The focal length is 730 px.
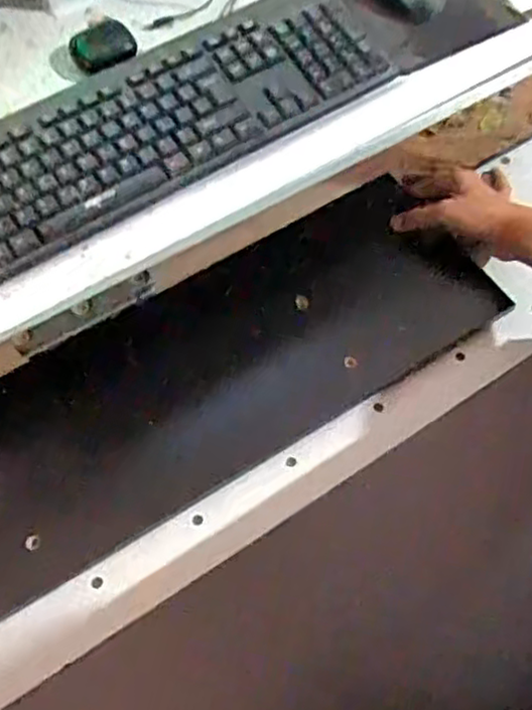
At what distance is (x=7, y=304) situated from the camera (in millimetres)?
583

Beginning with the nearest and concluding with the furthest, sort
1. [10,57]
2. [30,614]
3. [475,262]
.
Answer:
[30,614], [10,57], [475,262]

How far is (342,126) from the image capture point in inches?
26.70

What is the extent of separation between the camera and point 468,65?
0.711m

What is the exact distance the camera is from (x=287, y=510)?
2.116 feet

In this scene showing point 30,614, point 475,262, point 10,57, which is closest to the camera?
point 30,614

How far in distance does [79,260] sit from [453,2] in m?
0.440

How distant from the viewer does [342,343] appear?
756 millimetres

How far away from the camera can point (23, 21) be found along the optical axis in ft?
2.263

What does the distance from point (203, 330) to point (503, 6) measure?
437 mm

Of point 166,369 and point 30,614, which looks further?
point 166,369

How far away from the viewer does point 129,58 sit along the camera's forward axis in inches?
26.18

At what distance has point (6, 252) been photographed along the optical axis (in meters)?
0.590

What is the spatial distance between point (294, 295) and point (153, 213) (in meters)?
0.188

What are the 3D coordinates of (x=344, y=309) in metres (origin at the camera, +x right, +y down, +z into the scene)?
(0.081, -0.047, 0.753)

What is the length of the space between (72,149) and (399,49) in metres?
0.318

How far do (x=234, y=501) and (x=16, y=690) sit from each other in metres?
0.230

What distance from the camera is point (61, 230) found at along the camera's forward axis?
60.4cm

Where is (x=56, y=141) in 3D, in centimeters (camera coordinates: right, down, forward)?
(-17.8, -18.2, 62.4)

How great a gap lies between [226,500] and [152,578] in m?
0.093

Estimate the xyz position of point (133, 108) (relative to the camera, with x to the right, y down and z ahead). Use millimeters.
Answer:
(-116, -216, 639)

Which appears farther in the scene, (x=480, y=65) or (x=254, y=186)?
(x=480, y=65)
